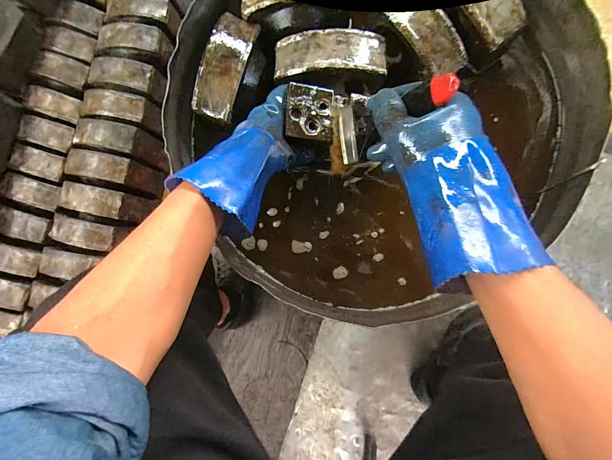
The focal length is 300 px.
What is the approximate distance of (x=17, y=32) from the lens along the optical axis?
69.8 centimetres

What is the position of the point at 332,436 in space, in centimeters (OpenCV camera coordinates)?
(6.7, 51.9, 76.0)

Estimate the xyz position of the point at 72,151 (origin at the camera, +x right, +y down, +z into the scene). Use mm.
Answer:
(-554, -185, 720)

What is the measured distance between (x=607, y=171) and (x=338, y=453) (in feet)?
3.068

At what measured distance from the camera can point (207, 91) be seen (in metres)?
0.430

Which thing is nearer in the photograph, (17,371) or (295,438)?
(17,371)

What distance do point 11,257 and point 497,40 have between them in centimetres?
106.0

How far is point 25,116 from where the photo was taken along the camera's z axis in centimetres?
73.3

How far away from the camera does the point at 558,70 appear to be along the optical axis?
443 millimetres

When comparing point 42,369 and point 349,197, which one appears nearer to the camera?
point 42,369

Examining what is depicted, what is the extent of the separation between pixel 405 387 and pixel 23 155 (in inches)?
42.91

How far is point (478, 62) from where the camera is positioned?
45.5 centimetres

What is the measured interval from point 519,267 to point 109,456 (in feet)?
0.967

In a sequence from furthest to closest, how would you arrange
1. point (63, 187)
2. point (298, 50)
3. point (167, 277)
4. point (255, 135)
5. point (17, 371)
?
point (63, 187)
point (298, 50)
point (255, 135)
point (167, 277)
point (17, 371)

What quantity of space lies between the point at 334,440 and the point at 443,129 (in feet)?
2.620

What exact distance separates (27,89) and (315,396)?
1.039 metres

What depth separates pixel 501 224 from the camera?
0.724ft

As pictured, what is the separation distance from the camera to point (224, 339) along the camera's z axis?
803 millimetres

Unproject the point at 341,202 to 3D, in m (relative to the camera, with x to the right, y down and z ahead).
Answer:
(0.056, -0.043, 0.475)

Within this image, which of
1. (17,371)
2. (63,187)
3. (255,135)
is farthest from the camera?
(63,187)

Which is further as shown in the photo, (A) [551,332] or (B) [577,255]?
(B) [577,255]

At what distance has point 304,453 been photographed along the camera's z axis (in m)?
0.760

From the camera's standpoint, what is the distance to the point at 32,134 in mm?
727
